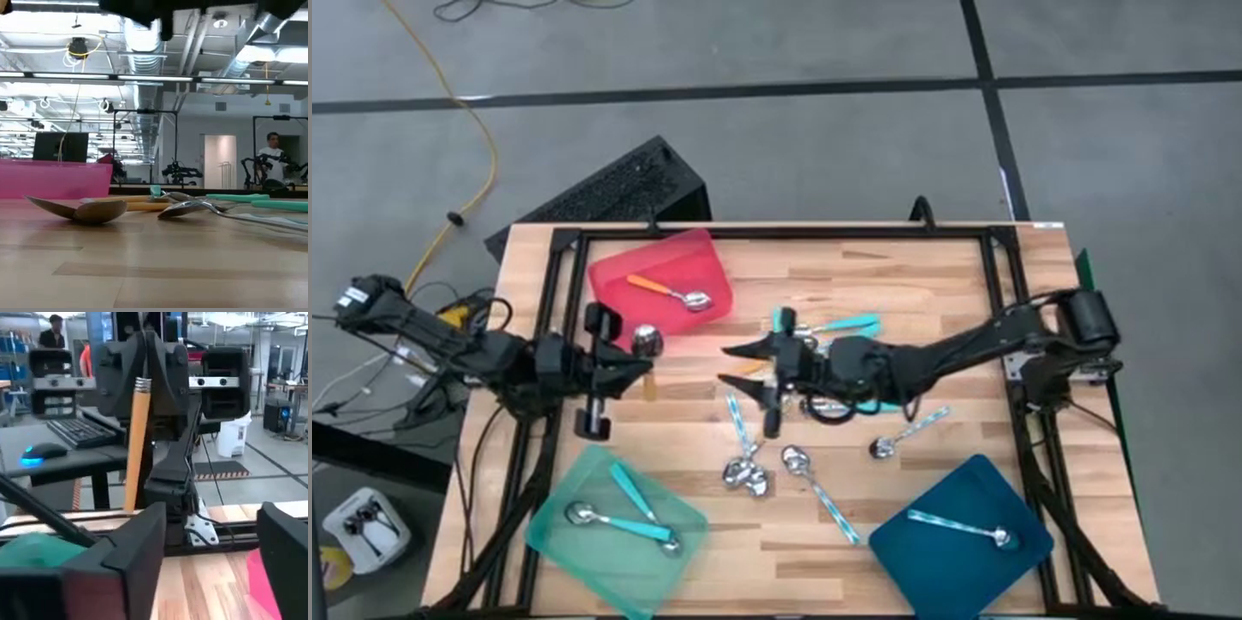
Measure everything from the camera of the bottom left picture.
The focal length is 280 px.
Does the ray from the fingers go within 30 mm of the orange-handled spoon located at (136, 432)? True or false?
false
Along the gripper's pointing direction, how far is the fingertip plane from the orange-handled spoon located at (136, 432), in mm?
84 mm
